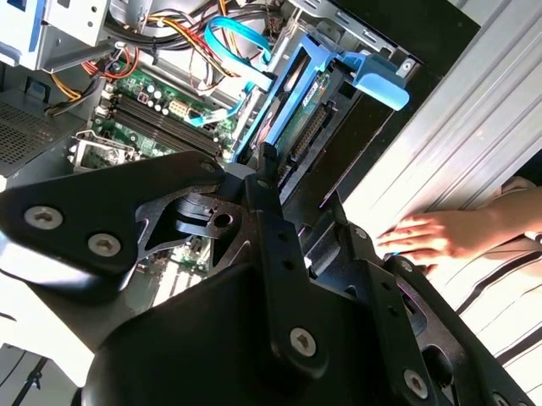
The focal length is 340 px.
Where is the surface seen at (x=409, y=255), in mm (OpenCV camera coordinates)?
(193, 76, 461)

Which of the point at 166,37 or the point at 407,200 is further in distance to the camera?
the point at 407,200

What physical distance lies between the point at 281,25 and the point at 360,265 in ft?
0.991

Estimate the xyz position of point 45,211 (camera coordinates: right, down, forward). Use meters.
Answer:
(-0.046, 0.002, 0.068)

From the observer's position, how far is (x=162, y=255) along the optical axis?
499 mm

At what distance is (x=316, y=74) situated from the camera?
5.92 inches

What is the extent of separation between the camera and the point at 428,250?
45.8 cm

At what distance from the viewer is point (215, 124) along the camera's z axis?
402 millimetres

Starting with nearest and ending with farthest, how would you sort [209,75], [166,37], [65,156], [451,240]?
[166,37] < [209,75] < [65,156] < [451,240]

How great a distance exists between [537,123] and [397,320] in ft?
1.551

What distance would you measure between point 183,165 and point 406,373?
0.082 meters

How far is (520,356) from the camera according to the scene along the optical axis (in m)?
0.546

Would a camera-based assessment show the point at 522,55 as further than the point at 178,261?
No

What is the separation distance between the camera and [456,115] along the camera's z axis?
417mm

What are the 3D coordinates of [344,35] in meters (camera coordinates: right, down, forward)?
(0.051, -0.115, 0.231)

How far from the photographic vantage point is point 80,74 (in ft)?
1.253

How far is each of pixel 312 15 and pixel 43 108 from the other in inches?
13.39

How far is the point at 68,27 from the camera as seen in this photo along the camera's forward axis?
0.220 m

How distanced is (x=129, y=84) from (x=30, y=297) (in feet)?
1.210

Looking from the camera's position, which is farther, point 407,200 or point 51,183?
point 407,200

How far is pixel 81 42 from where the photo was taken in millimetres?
283

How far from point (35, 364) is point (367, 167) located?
1.555 metres

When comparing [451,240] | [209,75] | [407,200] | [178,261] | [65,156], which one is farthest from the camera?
[178,261]
